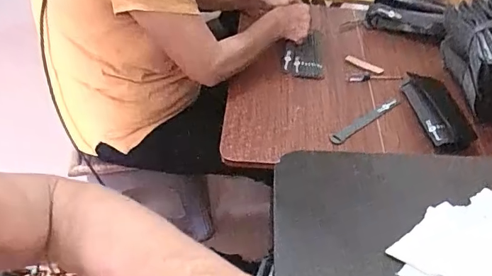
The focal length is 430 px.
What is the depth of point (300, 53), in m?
0.89
